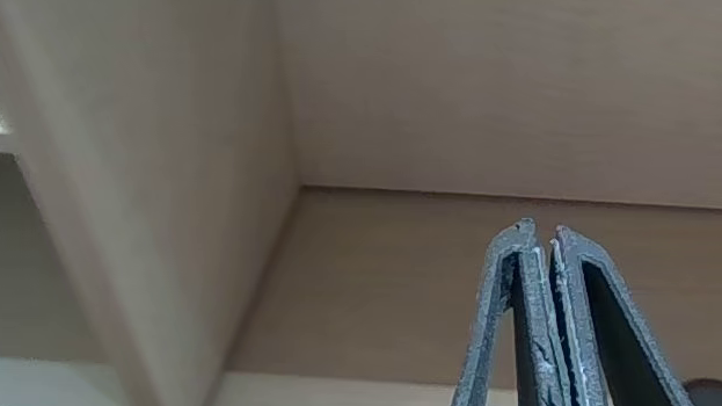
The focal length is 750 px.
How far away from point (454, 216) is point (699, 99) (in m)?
0.402

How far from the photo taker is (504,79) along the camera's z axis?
1.073 meters

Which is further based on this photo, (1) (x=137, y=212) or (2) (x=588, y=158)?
(2) (x=588, y=158)

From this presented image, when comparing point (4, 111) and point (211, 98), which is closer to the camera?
point (4, 111)

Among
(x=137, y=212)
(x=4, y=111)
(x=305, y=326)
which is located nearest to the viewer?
(x=4, y=111)

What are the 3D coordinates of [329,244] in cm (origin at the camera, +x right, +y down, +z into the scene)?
(-4.3, 6.3, 114.3)

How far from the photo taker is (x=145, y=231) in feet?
2.508

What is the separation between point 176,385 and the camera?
2.740ft

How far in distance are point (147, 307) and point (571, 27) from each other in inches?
25.42

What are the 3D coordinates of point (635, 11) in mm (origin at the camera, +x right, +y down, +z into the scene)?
(365, -256, 974)

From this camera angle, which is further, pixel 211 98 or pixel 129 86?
pixel 211 98

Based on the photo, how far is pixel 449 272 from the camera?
1.065 m

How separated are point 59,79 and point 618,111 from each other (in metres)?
0.740

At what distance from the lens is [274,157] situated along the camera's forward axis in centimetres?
112.5

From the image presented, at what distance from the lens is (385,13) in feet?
3.480

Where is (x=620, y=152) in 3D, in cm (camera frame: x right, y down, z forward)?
(39.1, -7.8, 109.4)

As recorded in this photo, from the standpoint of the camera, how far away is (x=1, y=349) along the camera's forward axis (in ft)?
3.079

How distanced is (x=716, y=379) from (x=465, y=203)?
48.7cm

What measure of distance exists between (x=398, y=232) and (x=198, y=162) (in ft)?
1.205

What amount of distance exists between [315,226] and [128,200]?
471 mm

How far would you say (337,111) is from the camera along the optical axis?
1168mm

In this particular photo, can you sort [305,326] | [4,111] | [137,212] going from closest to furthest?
1. [4,111]
2. [137,212]
3. [305,326]

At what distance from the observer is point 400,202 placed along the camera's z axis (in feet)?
3.949
